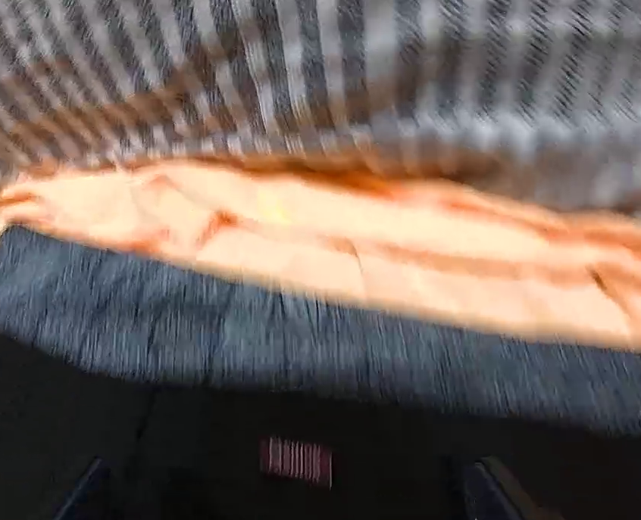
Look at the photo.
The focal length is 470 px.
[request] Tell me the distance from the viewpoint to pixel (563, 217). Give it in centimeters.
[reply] The depth is 15 cm.
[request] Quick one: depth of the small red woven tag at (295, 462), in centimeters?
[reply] Maybe 12 cm.
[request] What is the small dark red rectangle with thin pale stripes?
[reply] It looks like a small tag or label.
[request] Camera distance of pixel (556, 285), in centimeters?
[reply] Maybe 15 cm.
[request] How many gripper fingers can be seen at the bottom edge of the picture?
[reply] Two
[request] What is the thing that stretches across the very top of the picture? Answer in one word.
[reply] Fabric
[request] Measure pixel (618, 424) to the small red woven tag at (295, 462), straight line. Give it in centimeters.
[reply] They're about 11 cm apart.
